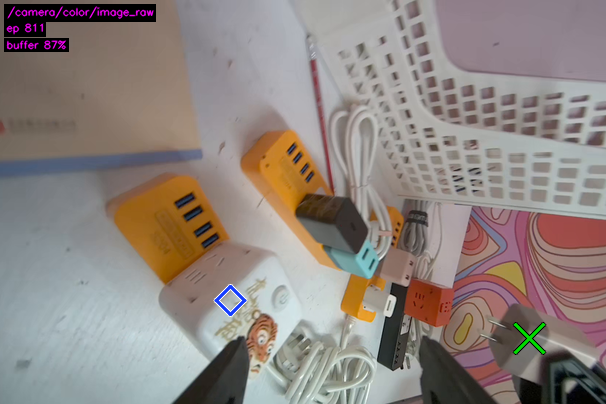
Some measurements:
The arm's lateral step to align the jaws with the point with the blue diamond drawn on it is 0.054 m left.
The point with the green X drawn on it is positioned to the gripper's right.
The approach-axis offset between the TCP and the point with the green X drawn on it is 0.047 m.
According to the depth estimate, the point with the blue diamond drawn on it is 0.131 m from the camera.
